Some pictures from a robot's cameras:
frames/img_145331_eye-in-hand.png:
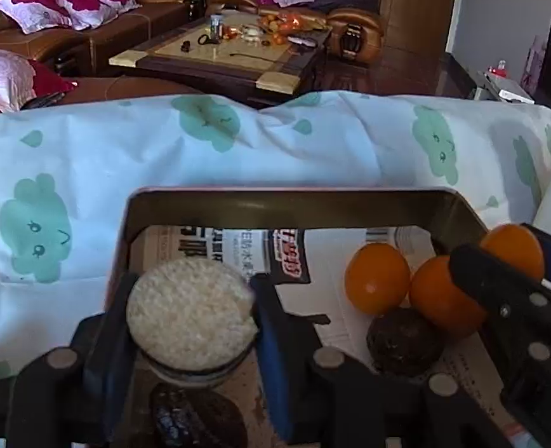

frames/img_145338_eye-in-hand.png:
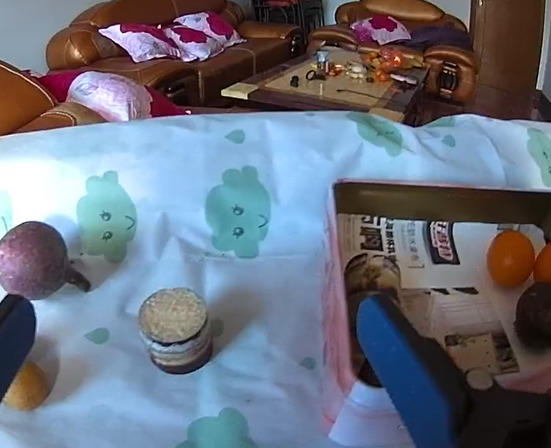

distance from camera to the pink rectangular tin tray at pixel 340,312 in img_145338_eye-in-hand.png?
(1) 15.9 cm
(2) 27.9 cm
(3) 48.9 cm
(1)
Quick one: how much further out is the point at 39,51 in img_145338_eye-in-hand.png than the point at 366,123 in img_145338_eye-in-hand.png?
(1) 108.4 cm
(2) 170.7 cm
(2)
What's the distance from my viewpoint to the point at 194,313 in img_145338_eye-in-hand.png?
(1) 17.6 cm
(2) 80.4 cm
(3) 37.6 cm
(1)
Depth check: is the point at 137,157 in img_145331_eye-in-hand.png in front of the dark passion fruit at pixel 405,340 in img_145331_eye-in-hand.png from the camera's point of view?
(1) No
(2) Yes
(1)
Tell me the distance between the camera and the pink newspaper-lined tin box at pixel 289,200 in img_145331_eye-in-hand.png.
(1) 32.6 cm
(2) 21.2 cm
(2)
